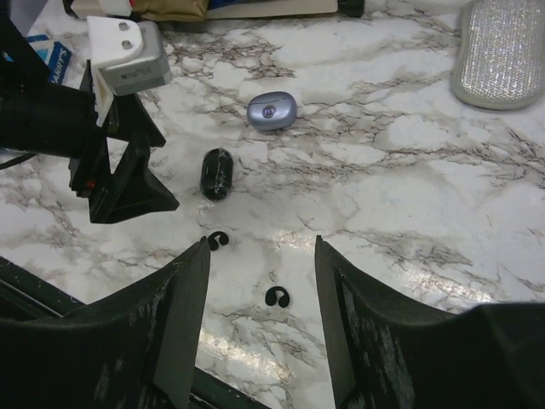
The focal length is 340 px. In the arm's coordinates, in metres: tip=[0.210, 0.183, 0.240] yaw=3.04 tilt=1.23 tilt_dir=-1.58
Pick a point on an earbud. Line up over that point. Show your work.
Earbud: at (271, 297)
Going straight down, the gripper lands at: (323, 295)
Error right in the picture ≈ -0.056 m
Error up in the picture ≈ -0.001 m
Picture right, in the arm's axes = (cos(yaw), sin(yaw)) = (cos(3.04), sin(3.04)) = (-0.995, 0.101)
Picture up, in the arm's axes = (-sin(yaw), cos(yaw)) = (-0.101, -0.995)
Move = error right × picture right + error up × picture up = -0.056 × (-0.995, 0.101) + (-0.001) × (-0.101, -0.995) = (0.056, -0.005) m
Target = tip + move = (0.210, 0.183) + (0.056, -0.005) = (0.266, 0.178) m
Distance to move = √(0.056² + (-0.005)²) = 0.056 m
Lined up before the move (within 0.02 m)? 0.056 ≥ 0.02, so no
